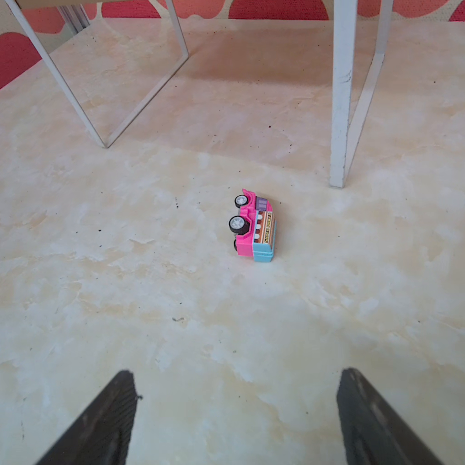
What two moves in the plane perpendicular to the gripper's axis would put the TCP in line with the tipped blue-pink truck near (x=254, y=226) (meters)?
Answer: right by 0.014, then down by 0.025
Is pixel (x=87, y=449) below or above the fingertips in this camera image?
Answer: Below
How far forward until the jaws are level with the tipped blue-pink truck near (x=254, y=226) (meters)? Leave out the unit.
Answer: 0.142
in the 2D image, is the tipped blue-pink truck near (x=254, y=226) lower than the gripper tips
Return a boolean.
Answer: False
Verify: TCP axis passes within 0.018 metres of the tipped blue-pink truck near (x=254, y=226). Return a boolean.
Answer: False
